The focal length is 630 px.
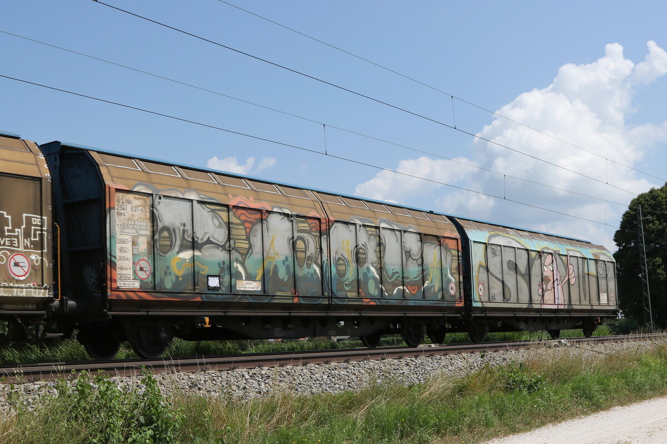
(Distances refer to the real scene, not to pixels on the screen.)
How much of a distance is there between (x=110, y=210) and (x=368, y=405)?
17.6ft

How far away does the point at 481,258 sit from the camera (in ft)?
65.0

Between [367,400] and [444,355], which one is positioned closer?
[367,400]

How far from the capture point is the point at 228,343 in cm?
2147

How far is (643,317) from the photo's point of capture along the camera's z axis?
40500mm

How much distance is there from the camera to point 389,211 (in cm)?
1733

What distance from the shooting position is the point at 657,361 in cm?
1559

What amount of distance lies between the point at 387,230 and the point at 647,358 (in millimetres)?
7107

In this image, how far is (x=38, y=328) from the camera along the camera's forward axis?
1028 cm

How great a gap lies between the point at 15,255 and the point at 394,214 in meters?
10.1

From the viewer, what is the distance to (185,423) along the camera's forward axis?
25.5 ft

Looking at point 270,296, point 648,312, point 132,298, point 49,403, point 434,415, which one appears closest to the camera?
point 49,403

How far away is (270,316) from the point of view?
1360 cm

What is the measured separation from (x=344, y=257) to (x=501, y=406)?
619cm

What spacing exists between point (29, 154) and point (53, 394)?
170 inches

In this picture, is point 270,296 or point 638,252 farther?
point 638,252

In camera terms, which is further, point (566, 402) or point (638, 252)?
point (638, 252)

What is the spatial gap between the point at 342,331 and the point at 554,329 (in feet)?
39.0

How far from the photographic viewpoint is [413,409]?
29.7 ft

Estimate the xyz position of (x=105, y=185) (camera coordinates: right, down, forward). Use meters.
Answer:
(-3.85, -0.62, 10.71)

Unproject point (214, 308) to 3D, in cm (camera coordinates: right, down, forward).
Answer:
(-232, 170, 1240)

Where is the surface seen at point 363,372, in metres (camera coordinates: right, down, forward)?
(0.55, 2.74, 11.57)

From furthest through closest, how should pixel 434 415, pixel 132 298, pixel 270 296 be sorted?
pixel 270 296
pixel 132 298
pixel 434 415
